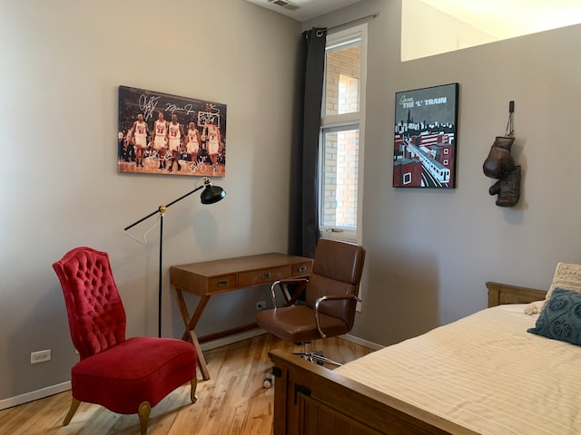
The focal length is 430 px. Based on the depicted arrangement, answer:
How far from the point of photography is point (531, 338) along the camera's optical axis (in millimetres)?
2201

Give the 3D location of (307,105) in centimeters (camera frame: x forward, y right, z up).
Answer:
(423, 16, 109)

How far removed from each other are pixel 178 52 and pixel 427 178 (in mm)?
2208

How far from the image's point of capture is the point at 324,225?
14.4 feet

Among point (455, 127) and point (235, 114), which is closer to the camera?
point (455, 127)

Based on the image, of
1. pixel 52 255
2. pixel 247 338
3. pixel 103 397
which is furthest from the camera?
pixel 247 338

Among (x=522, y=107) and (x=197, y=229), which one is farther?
(x=197, y=229)

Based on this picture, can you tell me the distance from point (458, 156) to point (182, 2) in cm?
246

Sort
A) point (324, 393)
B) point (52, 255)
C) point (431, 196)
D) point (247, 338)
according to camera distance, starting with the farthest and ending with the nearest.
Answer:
point (247, 338) → point (431, 196) → point (52, 255) → point (324, 393)

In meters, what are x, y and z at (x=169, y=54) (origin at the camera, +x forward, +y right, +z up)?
(3.39, -0.95, 1.27)

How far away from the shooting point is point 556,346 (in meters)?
2.09

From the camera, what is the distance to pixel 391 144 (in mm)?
3682

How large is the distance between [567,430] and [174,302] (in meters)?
2.88

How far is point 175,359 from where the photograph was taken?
2.62 meters

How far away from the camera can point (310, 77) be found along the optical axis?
4191 mm

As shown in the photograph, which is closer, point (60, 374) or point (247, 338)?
point (60, 374)

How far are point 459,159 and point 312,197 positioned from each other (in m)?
1.44

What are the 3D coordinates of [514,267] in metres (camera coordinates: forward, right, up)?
(3.02, 1.56, -0.35)

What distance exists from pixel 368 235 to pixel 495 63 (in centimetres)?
167

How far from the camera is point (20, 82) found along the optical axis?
8.89ft

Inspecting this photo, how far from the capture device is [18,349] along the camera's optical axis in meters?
2.79

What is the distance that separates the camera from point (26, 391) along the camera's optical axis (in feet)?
9.30

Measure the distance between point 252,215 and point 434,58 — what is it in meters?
2.05
